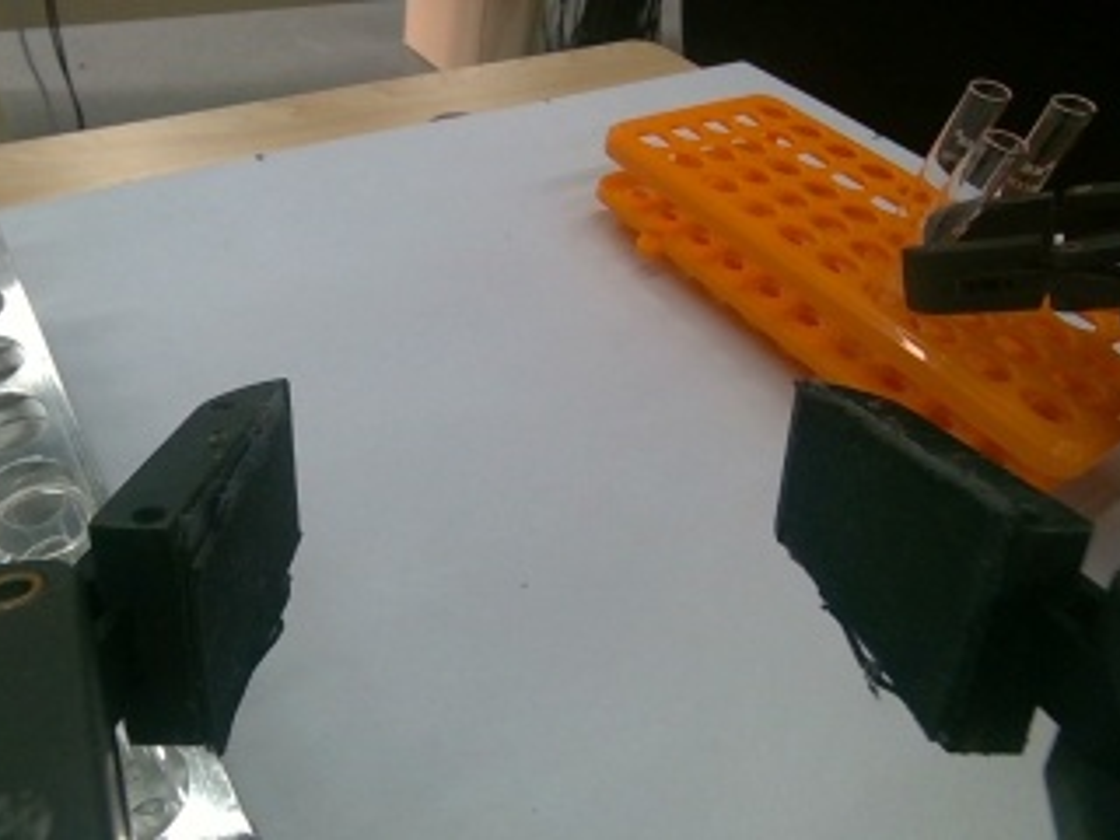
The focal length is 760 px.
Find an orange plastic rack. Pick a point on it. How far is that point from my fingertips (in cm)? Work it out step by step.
Where the fingertips would meet: at (529, 433), depth: about 11.2 cm
Orange plastic rack: at (754, 197), depth: about 33.9 cm
Forward = object depth - fingertip depth = 33.9 - 11.2 = 22.7 cm
Right of the fingertips: about 12.1 cm
Down from the fingertips: about -10.2 cm
Straight-line distance = sqrt(forward^2 + right^2 + down^2) = sqrt(22.7^2 + 12.1^2 + (-10.2)^2) = 27.7 cm
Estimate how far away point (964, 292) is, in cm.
25.4
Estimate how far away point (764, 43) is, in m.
1.22
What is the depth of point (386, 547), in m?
0.25
